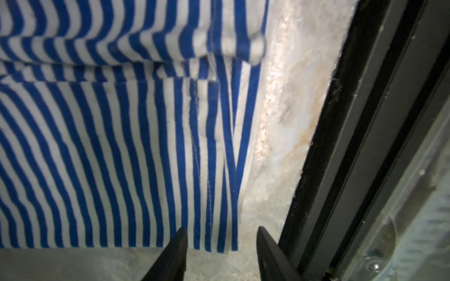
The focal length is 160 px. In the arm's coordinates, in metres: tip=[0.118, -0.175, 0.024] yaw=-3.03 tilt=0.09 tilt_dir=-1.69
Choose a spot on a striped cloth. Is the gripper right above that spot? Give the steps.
Striped cloth: pixel (130, 81)
Where the gripper would land: (220, 209)
Gap right in the image ≈ -0.047 m
Gap up in the image ≈ 0.080 m
Image right, in the arm's axes = (cos(yaw), sin(yaw)) = (cos(-3.03), sin(-3.03)) = (-0.994, -0.111)
Image up, in the arm's axes = (-sin(yaw), cos(yaw)) = (0.111, -0.994)
Move = gap right · image right + gap up · image up = -0.047 · (-0.994, -0.111) + 0.080 · (0.111, -0.994) = (0.056, -0.074) m
Goal = tip + move = (0.118, -0.175) + (0.056, -0.074) = (0.174, -0.249) m
Length of the move = √(0.056² + (-0.074)²) = 0.093 m
Lined up (within 0.02 m)? 0.093 ≥ 0.02, so no
